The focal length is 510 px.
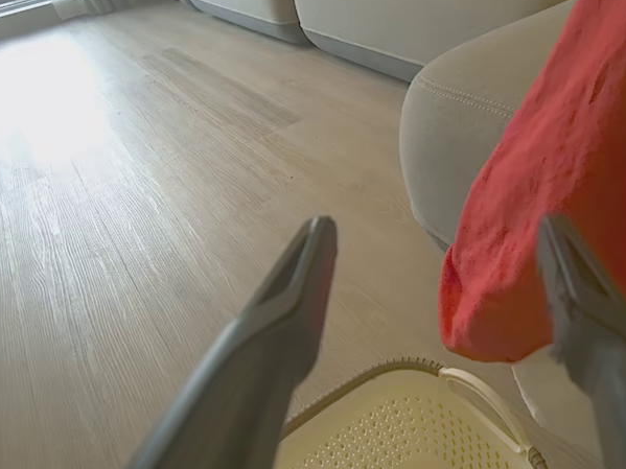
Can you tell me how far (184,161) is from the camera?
139.5 centimetres

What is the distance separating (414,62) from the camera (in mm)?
1268

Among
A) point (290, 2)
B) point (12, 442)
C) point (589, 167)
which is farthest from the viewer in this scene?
point (290, 2)

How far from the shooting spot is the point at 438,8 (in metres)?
1.087

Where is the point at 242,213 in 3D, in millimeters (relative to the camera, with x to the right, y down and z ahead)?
(-138, -45, 1127)

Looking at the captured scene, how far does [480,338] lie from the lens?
297 millimetres

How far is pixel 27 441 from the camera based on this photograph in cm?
81.6

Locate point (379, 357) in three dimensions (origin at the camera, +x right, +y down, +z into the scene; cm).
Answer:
(9.2, 16.8, 72.7)

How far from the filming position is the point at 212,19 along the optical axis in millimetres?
2621

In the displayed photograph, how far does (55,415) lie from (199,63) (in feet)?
4.968

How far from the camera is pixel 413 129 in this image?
25.46 inches

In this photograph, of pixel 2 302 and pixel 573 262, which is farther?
pixel 2 302

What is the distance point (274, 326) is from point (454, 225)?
0.600m

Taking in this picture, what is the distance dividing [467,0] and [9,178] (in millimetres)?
1283

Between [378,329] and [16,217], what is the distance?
0.984 m

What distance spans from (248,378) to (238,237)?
994 mm

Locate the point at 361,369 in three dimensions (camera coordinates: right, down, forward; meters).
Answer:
(0.066, 0.181, 0.723)

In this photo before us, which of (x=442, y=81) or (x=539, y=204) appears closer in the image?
(x=539, y=204)

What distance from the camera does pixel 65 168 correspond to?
153.2 cm

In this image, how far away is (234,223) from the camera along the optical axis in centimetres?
110.2

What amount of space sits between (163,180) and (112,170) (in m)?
0.188

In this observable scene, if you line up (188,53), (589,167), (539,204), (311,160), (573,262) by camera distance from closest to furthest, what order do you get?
1. (573,262)
2. (589,167)
3. (539,204)
4. (311,160)
5. (188,53)
